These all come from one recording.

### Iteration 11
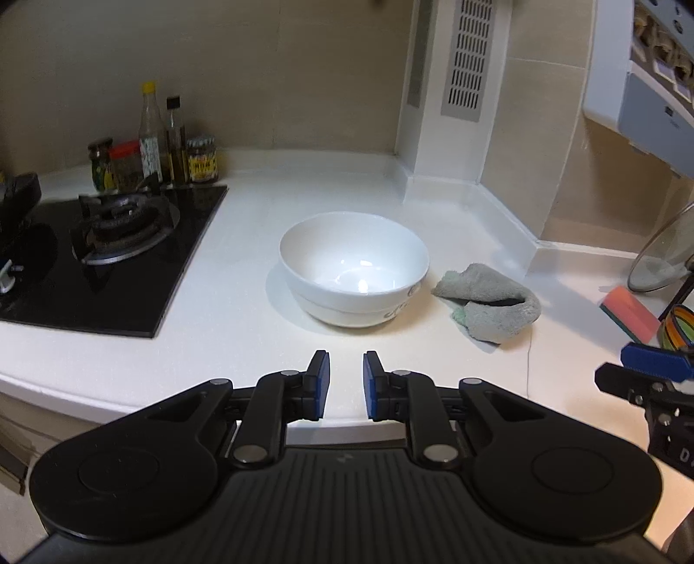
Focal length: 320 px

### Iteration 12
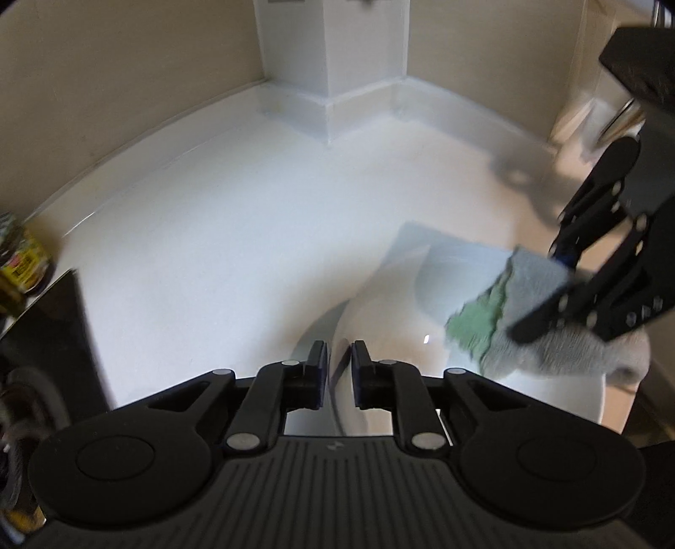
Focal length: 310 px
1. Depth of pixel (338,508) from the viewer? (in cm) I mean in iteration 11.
Depth: 4.6 centimeters.
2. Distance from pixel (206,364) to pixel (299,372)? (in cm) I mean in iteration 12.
About 20.8 centimeters.
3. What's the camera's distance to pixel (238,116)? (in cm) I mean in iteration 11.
Pixel (238,116) sits about 62.8 centimeters away.
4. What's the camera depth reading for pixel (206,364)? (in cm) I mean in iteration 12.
The depth is 27.7 centimeters.
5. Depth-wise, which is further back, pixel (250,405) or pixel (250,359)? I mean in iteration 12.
Pixel (250,359) sits farther back.
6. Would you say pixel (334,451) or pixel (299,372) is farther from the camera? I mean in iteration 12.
Pixel (299,372) is more distant.
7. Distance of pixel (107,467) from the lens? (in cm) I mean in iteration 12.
Around 4.3 centimeters.
